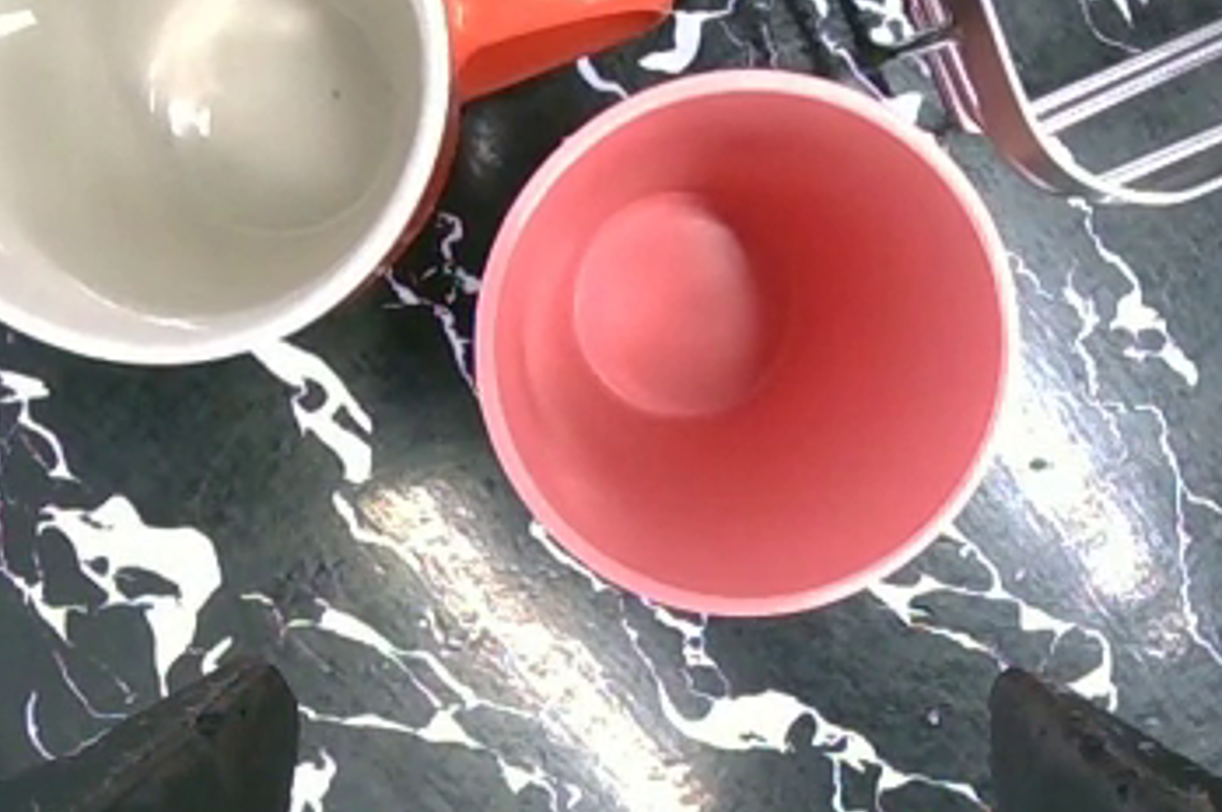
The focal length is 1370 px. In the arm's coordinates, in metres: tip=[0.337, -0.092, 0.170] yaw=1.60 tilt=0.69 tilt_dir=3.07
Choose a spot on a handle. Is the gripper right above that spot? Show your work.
Handle: pixel (544, 1)
Where the gripper would land: (619, 581)
Gap right in the image ≈ -0.011 m
Gap up in the image ≈ 0.084 m
Image right, in the arm's axes = (cos(yaw), sin(yaw)) = (cos(1.60), sin(1.60)) = (-0.029, 1.000)
Image up, in the arm's axes = (-sin(yaw), cos(yaw)) = (-1.000, -0.029)
Move = gap right · image right + gap up · image up = -0.011 · (-0.029, 1.000) + 0.084 · (-1.000, -0.029) = (-0.084, -0.013) m
New position = tip + move = (0.337, -0.092) + (-0.084, -0.013) = (0.253, -0.105) m
Length of the move = √((-0.084)² + (-0.013)²) = 0.085 m
Lined up (within 0.02 m)? 0.085 ≥ 0.02, so no
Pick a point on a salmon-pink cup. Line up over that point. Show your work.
Salmon-pink cup: pixel (747, 309)
Where the gripper would land: (619, 581)
Gap right in the image ≈ 0.033 m
Gap up in the image ≈ 0.037 m
Image right, in the arm's axes = (cos(yaw), sin(yaw)) = (cos(1.60), sin(1.60)) = (-0.029, 1.000)
Image up, in the arm's axes = (-sin(yaw), cos(yaw)) = (-1.000, -0.029)
Move = gap right · image right + gap up · image up = 0.033 · (-0.029, 1.000) + 0.037 · (-1.000, -0.029) = (-0.038, 0.032) m
New position = tip + move = (0.337, -0.092) + (-0.038, 0.032) = (0.299, -0.060) m
Length of the move = √((-0.038)² + 0.032²) = 0.050 m
Already lined up (within 0.02 m)? 0.050 ≥ 0.02, so no
